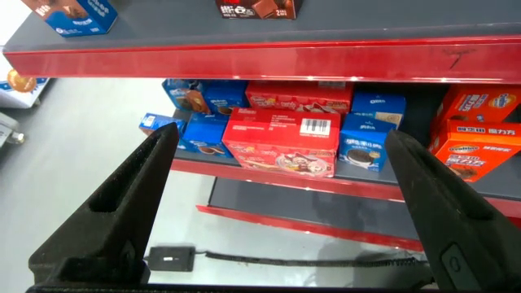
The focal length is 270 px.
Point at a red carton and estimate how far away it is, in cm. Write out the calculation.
Position in the image: (278, 141)
Opposite edges: (223, 138), (337, 145)
Size in pixels = sqrt((337 - 223)^2 + (145 - 138)^2) = 114 px
Actual size: about 23.8 cm
Distance = focal length * actual size / size in pixels = 270 * 23.8 / 114 = 56.4 cm
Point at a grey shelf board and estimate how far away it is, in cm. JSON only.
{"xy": [158, 23], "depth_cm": 33.7}
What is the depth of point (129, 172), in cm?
9.4
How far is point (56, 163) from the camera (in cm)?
164.9
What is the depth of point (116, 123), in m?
1.662
